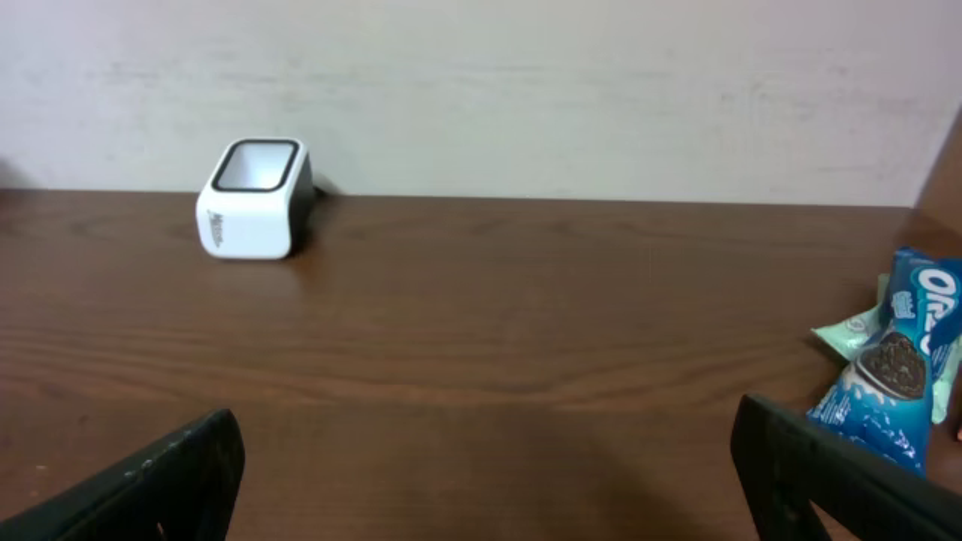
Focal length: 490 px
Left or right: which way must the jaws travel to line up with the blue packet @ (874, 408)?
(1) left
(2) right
2
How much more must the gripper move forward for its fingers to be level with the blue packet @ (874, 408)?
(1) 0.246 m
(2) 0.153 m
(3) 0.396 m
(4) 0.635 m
2
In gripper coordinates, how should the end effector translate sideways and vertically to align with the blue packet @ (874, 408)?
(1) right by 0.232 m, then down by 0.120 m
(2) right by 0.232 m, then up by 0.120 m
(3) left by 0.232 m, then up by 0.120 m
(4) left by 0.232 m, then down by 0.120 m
1
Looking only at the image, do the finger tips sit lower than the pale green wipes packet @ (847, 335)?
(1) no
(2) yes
2
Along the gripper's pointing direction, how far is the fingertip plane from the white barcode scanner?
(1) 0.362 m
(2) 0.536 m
1
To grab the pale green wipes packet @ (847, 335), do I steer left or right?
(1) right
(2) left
1
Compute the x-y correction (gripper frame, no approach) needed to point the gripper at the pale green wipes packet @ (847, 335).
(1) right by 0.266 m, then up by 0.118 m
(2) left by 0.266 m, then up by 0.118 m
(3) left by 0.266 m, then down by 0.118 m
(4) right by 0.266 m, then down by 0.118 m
4
